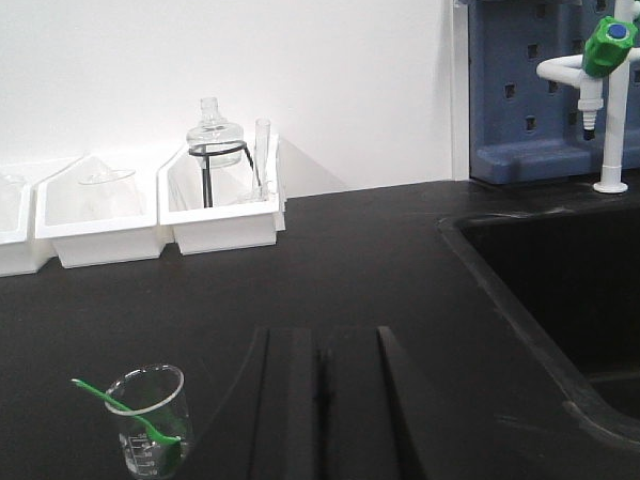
Which is at less depth: point x=242, y=457 or point x=285, y=102? Point x=242, y=457
I want to know how far point x=344, y=55 is from the camera. 827 mm
i need the depth for point x=613, y=30 494 mm
